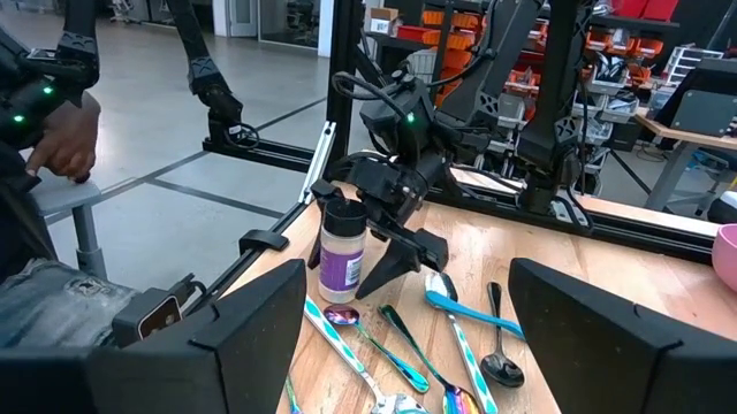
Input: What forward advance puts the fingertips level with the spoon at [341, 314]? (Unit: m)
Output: approximately 0.233 metres
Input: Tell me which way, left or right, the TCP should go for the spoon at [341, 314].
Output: left
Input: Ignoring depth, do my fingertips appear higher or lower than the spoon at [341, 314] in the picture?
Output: higher
